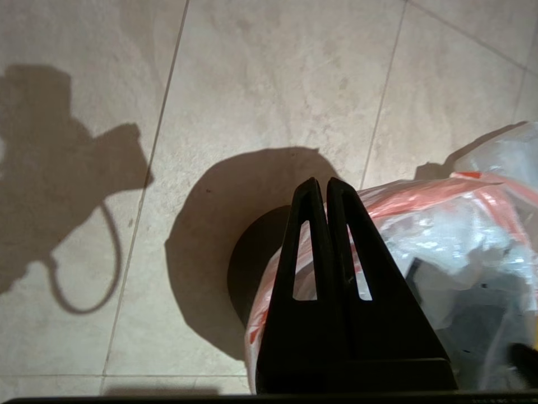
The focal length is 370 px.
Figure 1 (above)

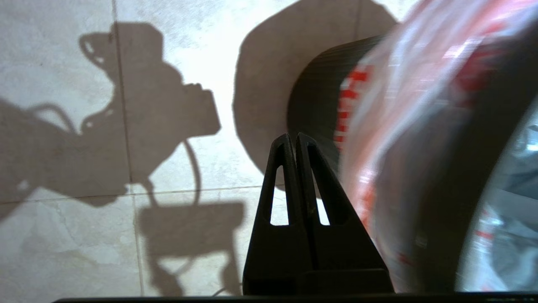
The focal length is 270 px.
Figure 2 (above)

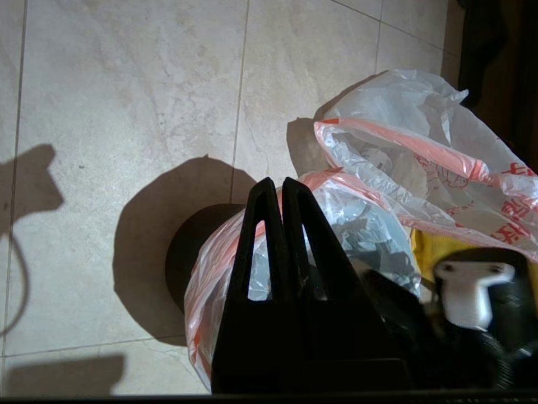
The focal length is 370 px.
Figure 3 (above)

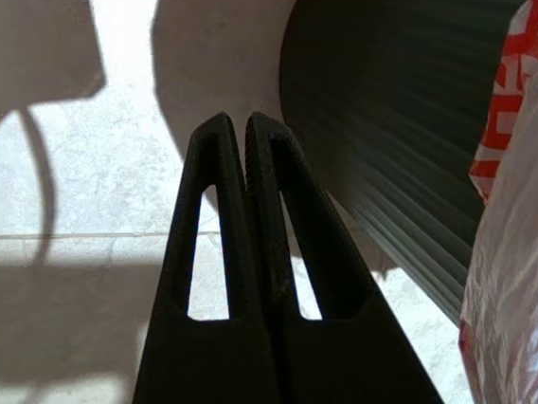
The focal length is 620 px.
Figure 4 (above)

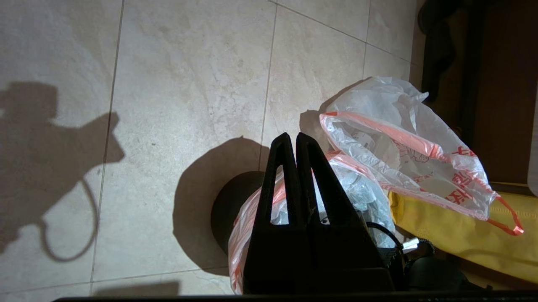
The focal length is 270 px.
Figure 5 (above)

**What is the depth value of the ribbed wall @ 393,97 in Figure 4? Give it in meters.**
0.252 m

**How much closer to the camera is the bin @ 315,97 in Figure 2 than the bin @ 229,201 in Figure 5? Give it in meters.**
0.219 m

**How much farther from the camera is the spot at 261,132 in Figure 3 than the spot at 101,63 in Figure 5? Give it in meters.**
0.151 m

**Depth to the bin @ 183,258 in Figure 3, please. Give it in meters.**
0.497 m

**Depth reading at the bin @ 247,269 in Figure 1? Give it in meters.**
0.497 m

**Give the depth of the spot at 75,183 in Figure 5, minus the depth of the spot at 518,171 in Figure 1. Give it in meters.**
-0.114 m

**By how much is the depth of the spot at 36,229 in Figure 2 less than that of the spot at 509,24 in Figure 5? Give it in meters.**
0.458 m

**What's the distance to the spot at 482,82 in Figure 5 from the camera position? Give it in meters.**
0.846 m

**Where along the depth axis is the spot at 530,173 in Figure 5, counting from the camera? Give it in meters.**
0.557 m

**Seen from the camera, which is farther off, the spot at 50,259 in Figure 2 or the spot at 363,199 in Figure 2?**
the spot at 50,259 in Figure 2

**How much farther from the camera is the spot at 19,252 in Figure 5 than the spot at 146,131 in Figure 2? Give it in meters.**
0.081 m

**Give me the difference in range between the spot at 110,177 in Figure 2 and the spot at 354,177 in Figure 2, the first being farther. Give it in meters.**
0.206 m

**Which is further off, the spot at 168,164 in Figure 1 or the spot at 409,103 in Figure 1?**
the spot at 409,103 in Figure 1

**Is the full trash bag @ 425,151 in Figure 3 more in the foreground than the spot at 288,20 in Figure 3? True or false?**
true

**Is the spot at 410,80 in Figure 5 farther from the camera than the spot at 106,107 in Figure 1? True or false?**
true

